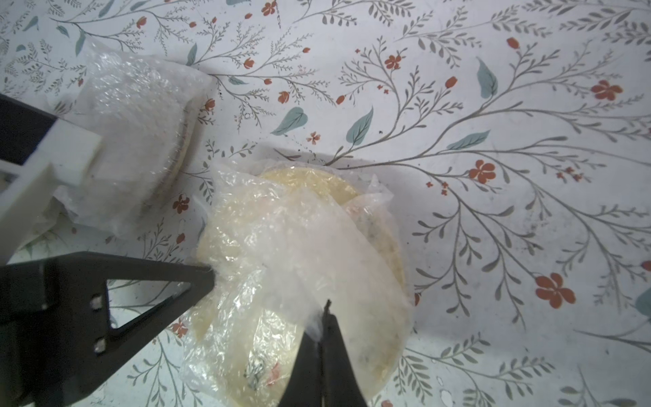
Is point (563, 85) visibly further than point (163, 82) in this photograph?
No

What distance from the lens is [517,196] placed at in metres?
0.149

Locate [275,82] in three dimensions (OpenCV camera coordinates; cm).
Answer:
(-4.4, -10.2, 21.3)

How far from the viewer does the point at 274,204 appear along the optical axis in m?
0.156

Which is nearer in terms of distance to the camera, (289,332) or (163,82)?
(289,332)

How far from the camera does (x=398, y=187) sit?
167 mm

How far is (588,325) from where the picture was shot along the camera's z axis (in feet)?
0.420

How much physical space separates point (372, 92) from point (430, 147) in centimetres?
6.3

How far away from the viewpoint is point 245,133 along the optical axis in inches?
8.22

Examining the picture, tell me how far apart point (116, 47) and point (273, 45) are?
0.215 metres

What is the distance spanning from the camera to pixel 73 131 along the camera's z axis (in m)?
0.130

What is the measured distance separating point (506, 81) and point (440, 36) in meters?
0.060

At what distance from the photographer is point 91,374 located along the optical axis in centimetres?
10.5

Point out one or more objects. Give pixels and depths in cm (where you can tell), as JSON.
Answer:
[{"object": "bubble wrap", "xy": [282, 253]}, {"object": "cream dinner plate", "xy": [317, 178], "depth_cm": 16.0}]

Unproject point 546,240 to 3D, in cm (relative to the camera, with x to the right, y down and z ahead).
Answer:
(13.9, 2.4, 14.0)

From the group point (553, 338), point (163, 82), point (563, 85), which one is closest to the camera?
point (553, 338)

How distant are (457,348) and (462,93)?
164 millimetres

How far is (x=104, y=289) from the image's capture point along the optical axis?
0.371 ft
